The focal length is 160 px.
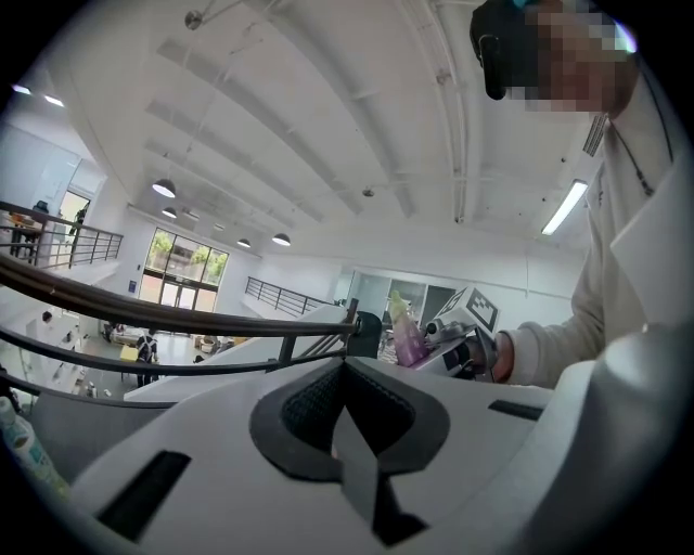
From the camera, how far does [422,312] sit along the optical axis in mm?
4644

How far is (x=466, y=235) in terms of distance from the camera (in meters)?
2.92

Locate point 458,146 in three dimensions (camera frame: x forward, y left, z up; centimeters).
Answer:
(155.7, -152.2, 170.7)

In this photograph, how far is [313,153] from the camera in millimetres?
2799

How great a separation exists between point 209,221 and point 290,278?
3823 mm

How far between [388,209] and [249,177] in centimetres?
379.2

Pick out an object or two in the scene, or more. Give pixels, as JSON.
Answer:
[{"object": "eggplant", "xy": [407, 335]}]

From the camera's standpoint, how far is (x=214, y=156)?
2.82 m

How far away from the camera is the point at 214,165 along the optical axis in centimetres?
310.9

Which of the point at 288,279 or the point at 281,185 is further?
the point at 288,279

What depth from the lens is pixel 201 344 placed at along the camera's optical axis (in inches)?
204.76

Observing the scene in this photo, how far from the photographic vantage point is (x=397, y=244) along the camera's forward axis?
3.78m

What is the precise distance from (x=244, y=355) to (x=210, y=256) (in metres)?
6.31

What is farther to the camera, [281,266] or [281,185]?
[281,266]

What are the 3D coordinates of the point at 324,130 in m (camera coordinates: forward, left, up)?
(2.228, 0.319, 2.470)

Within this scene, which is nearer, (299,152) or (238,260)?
(299,152)

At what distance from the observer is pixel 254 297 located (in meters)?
6.58

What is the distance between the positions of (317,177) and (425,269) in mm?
3209
